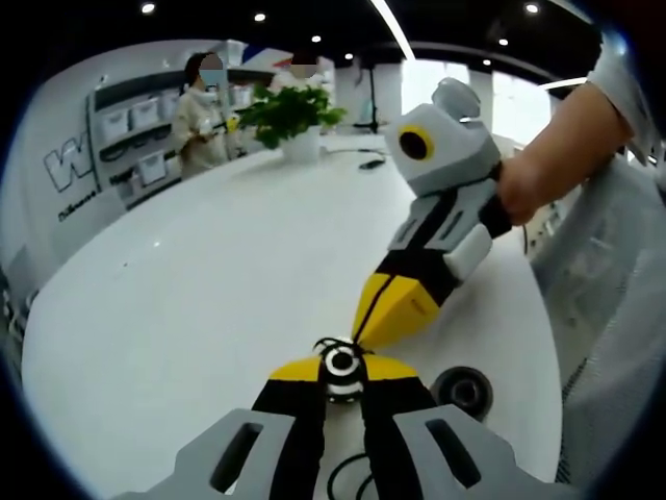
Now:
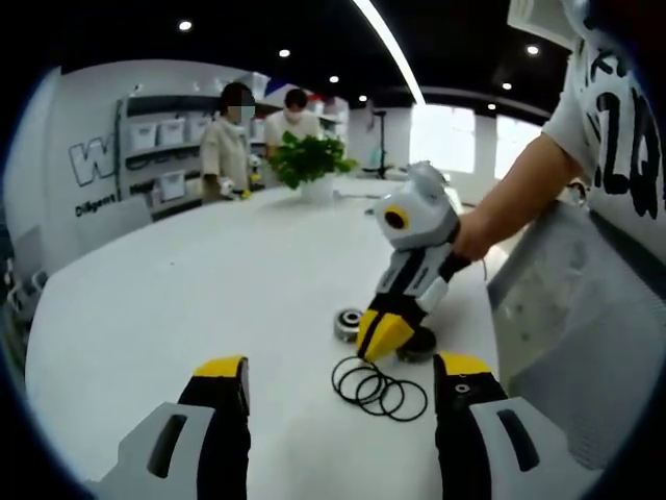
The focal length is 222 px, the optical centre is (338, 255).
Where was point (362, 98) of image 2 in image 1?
[348, 56]
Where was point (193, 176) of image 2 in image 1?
[173, 154]
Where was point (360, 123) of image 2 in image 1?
[347, 81]
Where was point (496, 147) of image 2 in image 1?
[493, 102]
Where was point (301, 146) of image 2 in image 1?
[277, 99]
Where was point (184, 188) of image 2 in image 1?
[165, 167]
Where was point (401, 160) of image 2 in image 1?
[393, 116]
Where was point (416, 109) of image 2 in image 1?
[406, 65]
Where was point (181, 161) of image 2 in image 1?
[160, 142]
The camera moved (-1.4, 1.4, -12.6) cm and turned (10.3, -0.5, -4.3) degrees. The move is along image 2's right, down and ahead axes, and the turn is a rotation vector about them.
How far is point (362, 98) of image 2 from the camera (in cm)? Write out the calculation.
Match in image 1: (348, 56)
Lens distortion: too large to triangulate
Estimated depth ≈ 422.7 cm
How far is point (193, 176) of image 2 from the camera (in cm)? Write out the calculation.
Match in image 1: (173, 154)
Lens distortion: too large to triangulate
Estimated depth ≈ 219.9 cm
